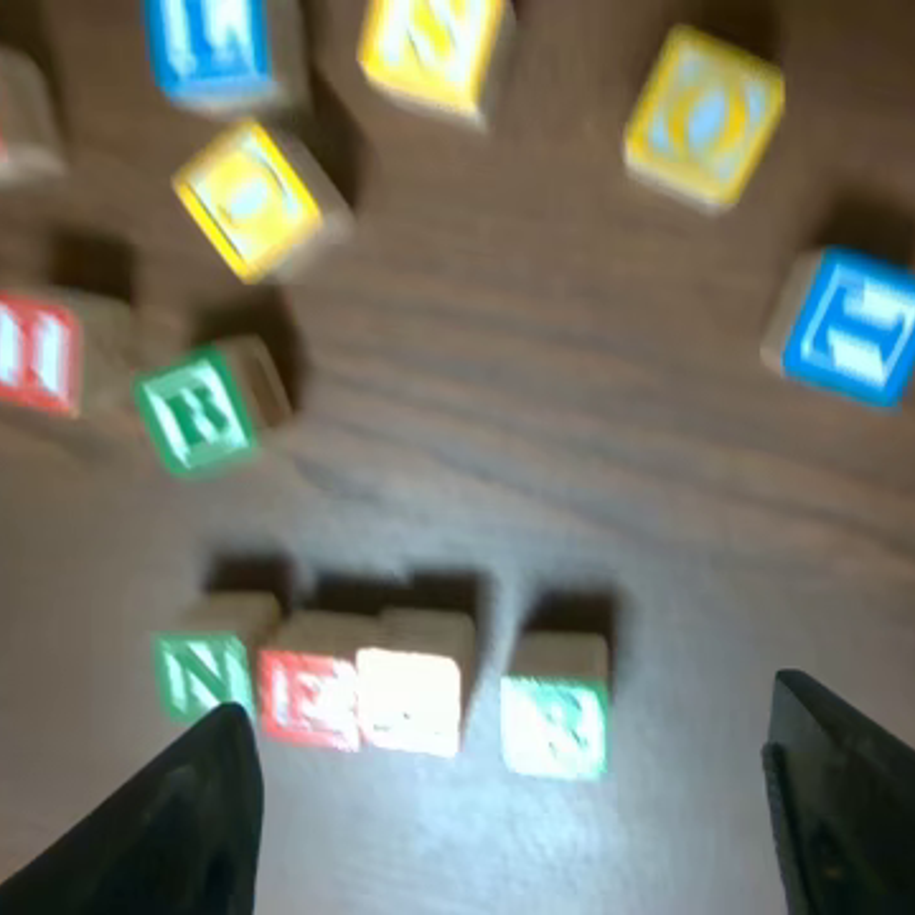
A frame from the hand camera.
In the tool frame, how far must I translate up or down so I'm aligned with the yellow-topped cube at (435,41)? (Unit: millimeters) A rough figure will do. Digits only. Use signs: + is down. -79
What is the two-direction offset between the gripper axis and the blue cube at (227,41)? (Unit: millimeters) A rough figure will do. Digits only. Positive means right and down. (-67, -80)
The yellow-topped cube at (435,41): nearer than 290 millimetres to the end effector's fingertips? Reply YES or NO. YES.
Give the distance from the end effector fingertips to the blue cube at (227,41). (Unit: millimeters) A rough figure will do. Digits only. 190
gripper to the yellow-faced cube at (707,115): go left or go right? right
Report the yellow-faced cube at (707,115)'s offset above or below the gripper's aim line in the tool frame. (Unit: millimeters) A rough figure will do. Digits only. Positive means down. -63
